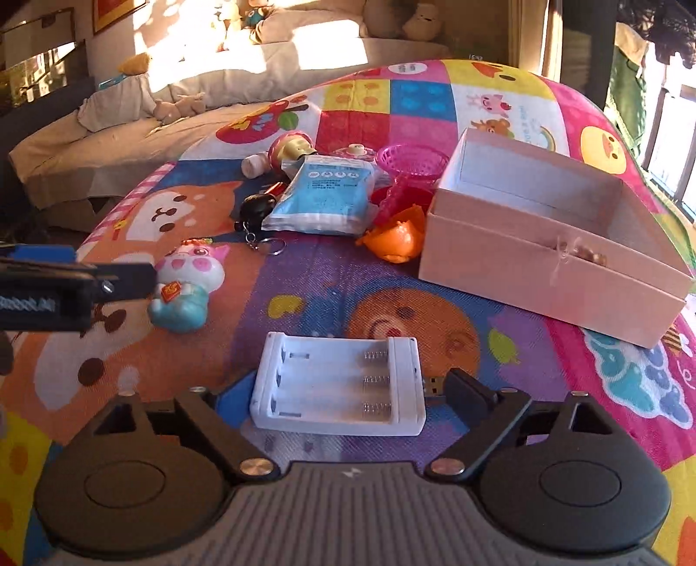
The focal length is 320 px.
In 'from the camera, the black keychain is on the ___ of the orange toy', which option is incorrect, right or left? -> Right.
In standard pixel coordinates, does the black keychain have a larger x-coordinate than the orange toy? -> No.
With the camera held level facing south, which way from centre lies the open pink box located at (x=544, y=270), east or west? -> West.
